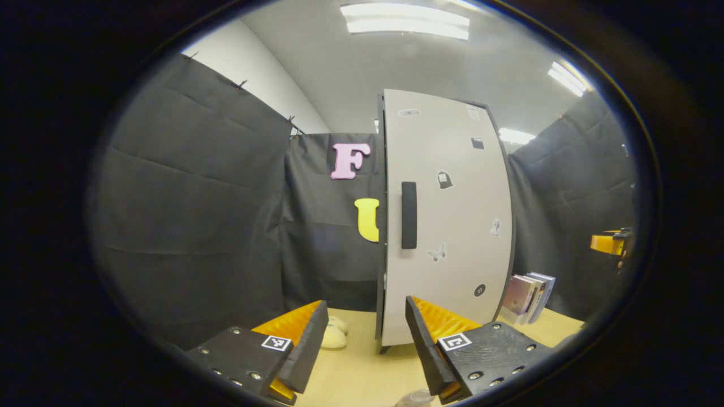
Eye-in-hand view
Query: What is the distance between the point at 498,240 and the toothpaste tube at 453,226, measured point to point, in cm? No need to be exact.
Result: Toothpaste tube not found
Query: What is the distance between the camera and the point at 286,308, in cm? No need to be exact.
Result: 102 cm
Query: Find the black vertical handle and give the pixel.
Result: 408,215
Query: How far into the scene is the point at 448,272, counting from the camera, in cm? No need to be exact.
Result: 29 cm
